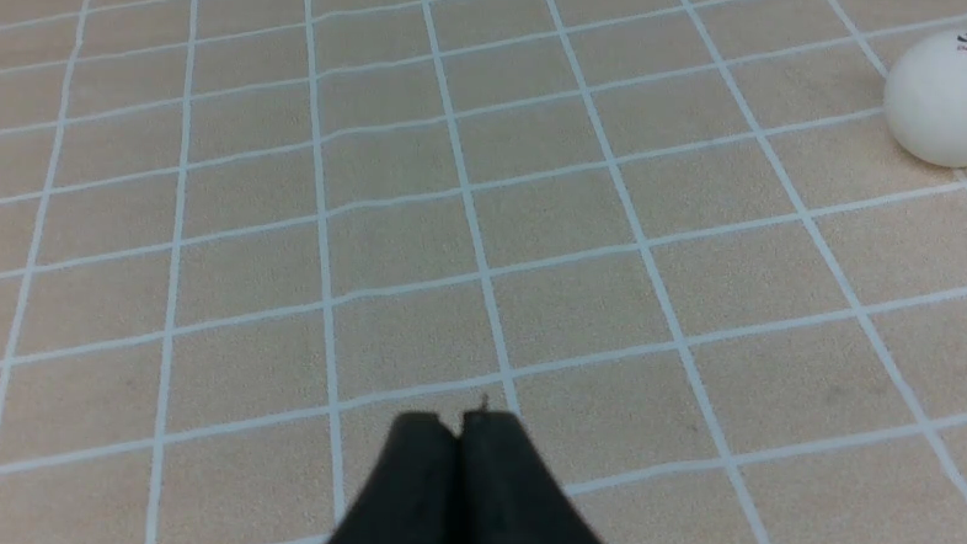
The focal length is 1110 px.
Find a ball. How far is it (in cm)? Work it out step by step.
Position in the image: (956, 90)
Edge pixels: (959, 30), (959, 168)
Apparent size = 168 - 30 = 138 px
True size ~ 3.8 cm
Distance = focal length * true size / apparent size = 1110 * 3.8 / 138 = 30.6 cm
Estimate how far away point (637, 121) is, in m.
0.352
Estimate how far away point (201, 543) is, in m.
0.265
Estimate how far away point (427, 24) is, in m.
0.410
